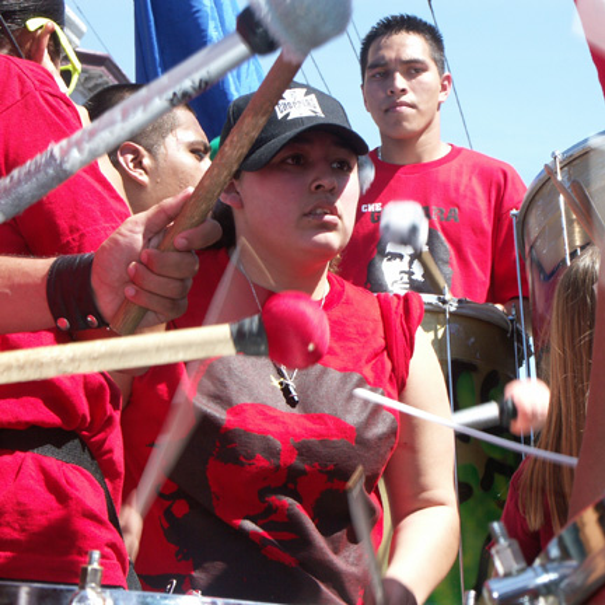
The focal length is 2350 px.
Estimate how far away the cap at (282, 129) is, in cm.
292.5
